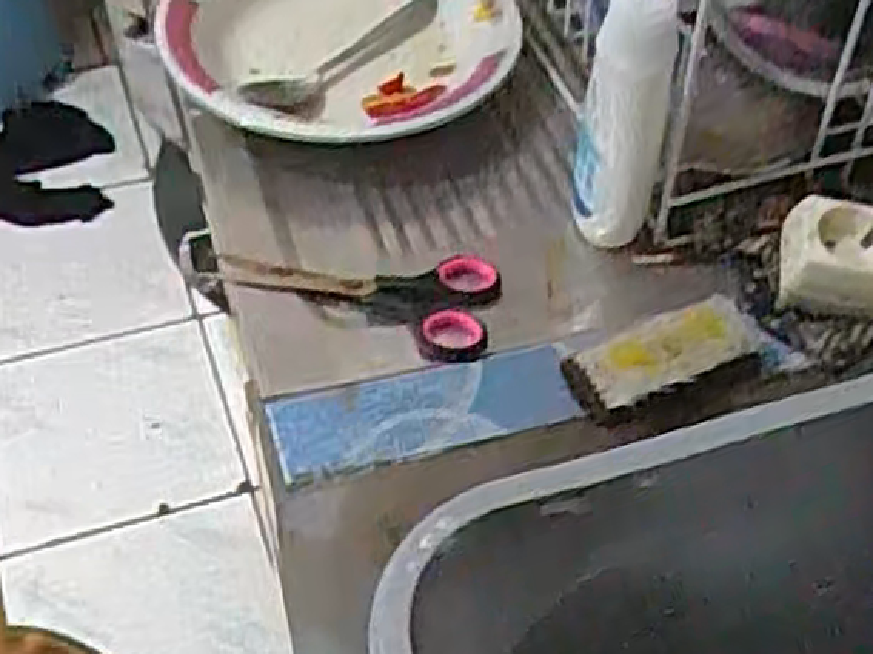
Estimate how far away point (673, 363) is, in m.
0.56
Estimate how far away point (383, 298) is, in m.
0.60
